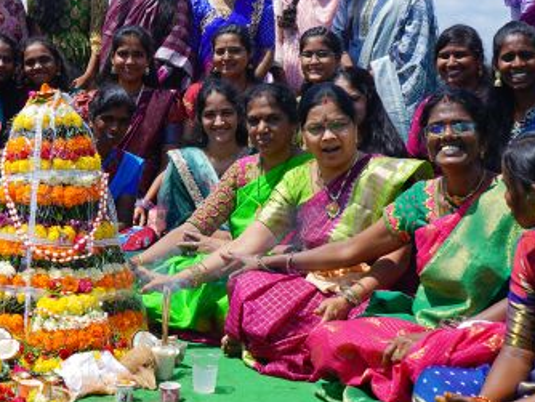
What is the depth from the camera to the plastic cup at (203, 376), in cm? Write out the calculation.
Edges: (205, 358), (205, 395)
Physical size across the line of sight ~ 19.3 cm
Size in pixels = 395 - 358 = 37 px
Focal length ~ 960 px
Depth = focal length * physical size / size in pixels = 960 * 19.3 / 37 = 500.8 cm
